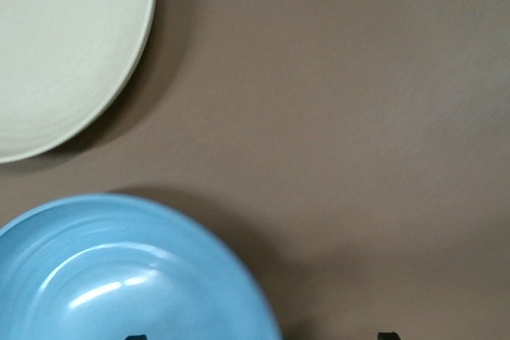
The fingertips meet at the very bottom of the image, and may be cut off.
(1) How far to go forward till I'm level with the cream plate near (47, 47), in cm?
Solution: Close to 7.5 centimetres.
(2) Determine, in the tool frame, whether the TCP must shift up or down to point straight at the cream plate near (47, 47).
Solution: You'd move up.
